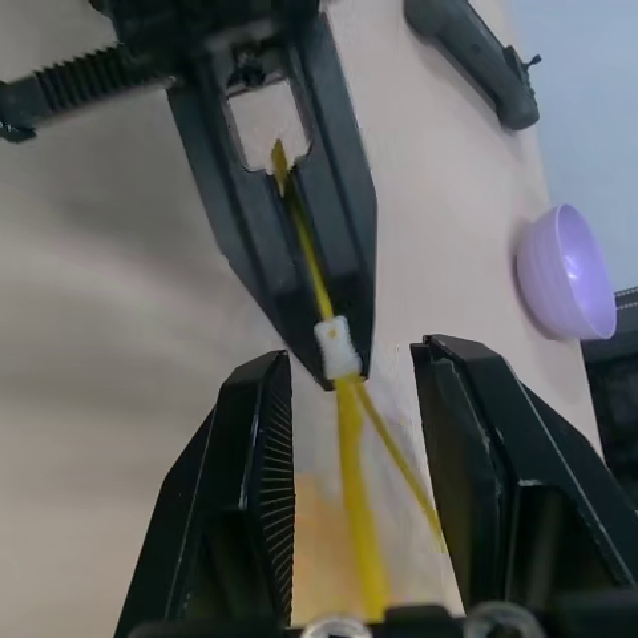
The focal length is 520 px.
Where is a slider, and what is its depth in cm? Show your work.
Pixel: (335, 347)
Edge pixels: (328, 320), (345, 376)
Size in pixels = √((345 − 328)² + (376 − 320)²) = 59 px
Actual size ≈ 1.3 cm
Distance = focal length × actual size / size in pixels = 520 × 1.3 / 59 = 11.5 cm
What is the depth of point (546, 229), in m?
0.449
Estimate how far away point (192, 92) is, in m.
0.116
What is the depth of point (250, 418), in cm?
7.4
